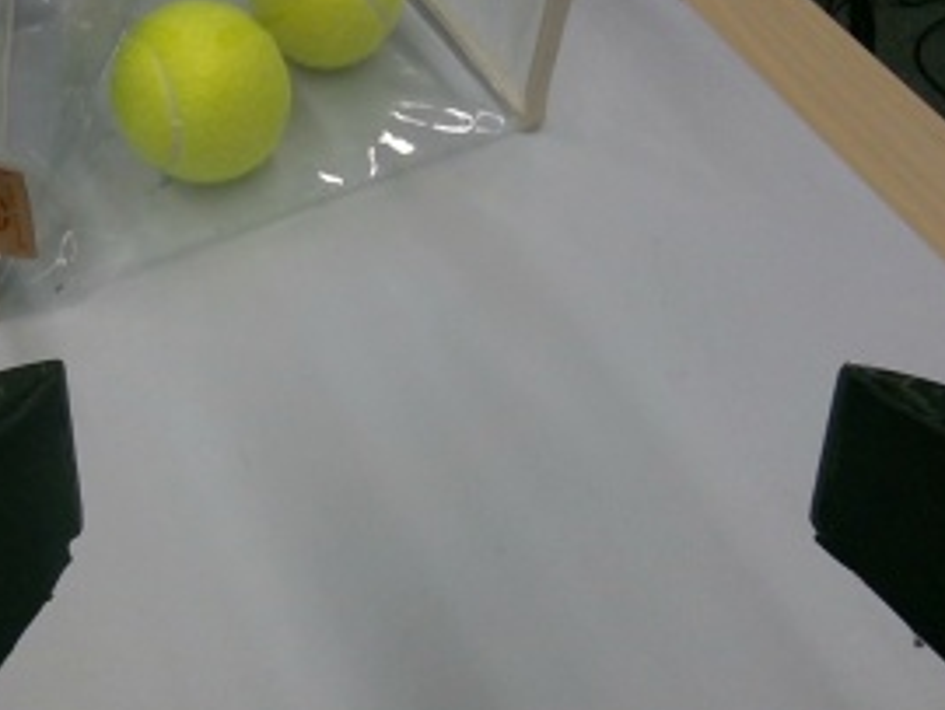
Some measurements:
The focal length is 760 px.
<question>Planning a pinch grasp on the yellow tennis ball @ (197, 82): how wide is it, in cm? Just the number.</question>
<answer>6.4</answer>
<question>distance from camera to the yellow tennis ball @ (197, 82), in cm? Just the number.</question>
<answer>27.1</answer>
